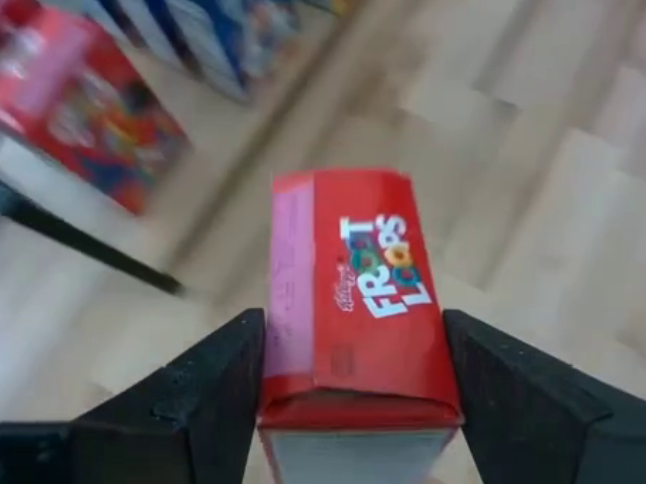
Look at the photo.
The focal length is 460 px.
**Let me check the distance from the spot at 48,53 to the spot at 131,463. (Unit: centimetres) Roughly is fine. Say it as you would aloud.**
twenty-six centimetres

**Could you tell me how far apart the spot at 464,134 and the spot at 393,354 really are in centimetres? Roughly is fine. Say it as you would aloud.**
thirty-three centimetres

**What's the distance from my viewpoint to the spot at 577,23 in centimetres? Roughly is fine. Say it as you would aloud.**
forty-one centimetres

